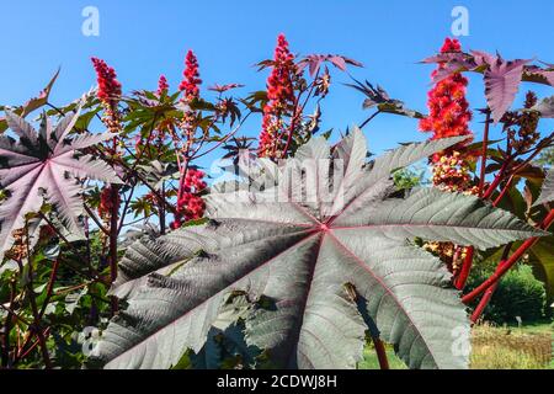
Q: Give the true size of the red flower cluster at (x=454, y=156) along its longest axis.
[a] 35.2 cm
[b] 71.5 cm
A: a
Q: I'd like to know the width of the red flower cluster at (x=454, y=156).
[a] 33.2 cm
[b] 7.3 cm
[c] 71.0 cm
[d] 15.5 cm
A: b
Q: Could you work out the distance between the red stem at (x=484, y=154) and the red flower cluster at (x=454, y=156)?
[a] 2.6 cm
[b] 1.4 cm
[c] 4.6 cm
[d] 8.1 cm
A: c
